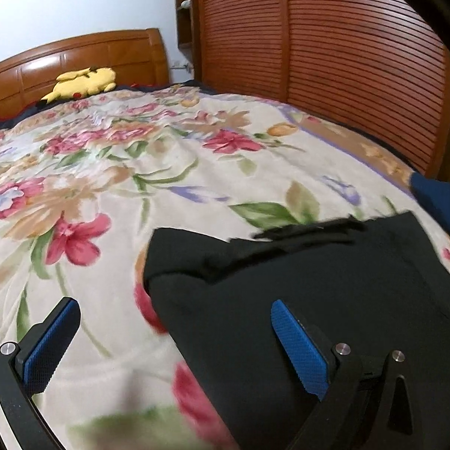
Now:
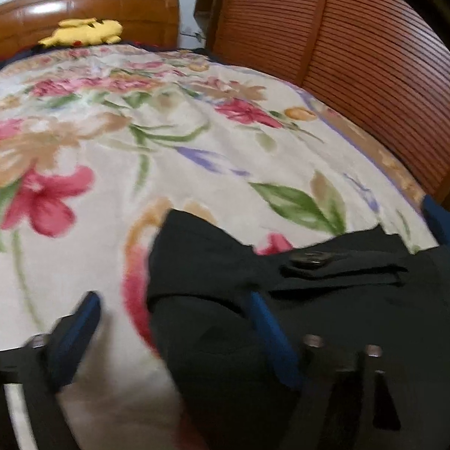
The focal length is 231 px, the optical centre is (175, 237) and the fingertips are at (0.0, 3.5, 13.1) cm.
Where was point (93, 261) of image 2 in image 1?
[115, 278]
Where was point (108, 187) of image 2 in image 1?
[120, 227]
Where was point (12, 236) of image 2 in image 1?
[55, 268]
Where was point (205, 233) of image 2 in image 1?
[183, 236]
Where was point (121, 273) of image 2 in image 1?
[133, 283]
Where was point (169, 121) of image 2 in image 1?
[164, 165]
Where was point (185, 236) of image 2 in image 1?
[167, 239]
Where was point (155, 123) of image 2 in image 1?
[152, 169]
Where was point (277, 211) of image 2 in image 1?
[252, 224]
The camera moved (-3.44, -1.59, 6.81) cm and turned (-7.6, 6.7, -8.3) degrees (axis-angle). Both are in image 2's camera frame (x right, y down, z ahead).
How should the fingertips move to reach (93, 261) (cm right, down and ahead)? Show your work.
Same point in image 1: (115, 278)
Lens distortion: small
Without the rotation = (115, 278) rotated by (7.6, -6.7, 8.3) degrees = (83, 237)
Shift in y = 237 - 261 = -24 px
Pixels from centre = 237 - 237 = 0 px
Depth = (focal length × move down - pixels from centre × move ahead) / shift = (231 × (-1.59) - 0 × 6.81) / (-24) = (-367.29 - 0) / (-24) = -367.29 / (-24) = 15.3 cm
Right of the camera ≈ -5.7 cm
Down from the camera ≈ 1.7 cm
Offset = (right, down, depth) - fingertips = (-5.7, 1.7, 15.3) - (0.0, 3.5, 13.1) = (-5.7, -1.8, 2.2) cm
Is that point where the fingertips would close? no
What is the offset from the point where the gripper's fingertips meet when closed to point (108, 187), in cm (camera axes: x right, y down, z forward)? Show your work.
Same point in image 1: (120, 227)
Lens distortion: too large to triangulate
Depth by eye ≈ 20.0 cm
Right of the camera ≈ -6.1 cm
Down from the camera ≈ -4.6 cm
Offset = (right, down, depth) - fingertips = (-6.1, -4.6, 20.0) - (0.0, 3.5, 13.1) = (-6.1, -8.1, 6.9) cm
Is that point where the fingertips would close? no
